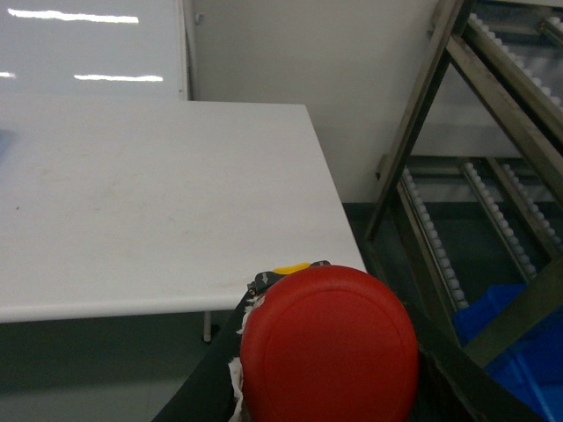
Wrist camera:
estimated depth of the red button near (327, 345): 67 mm
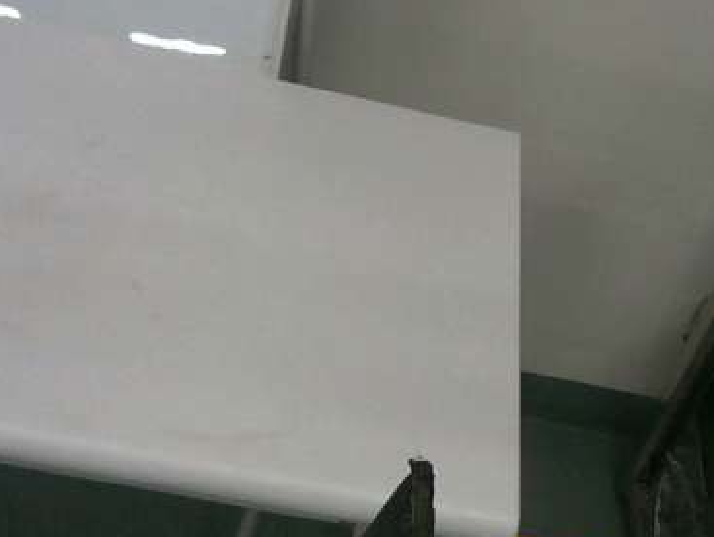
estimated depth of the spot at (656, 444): 1221 mm
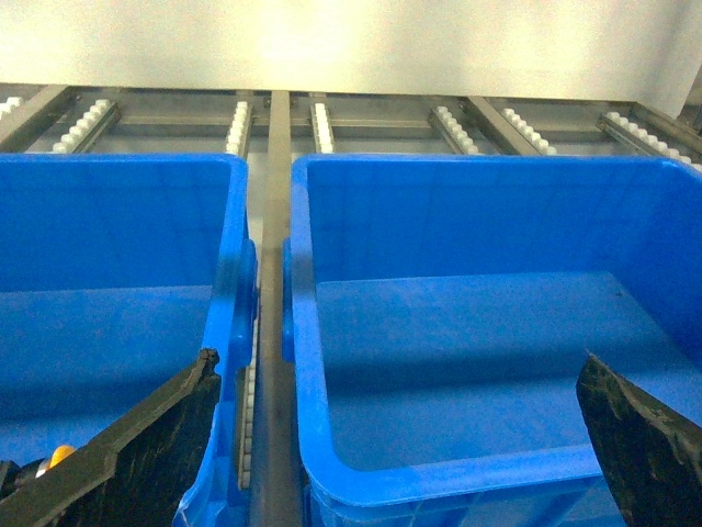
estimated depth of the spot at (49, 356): 423 mm
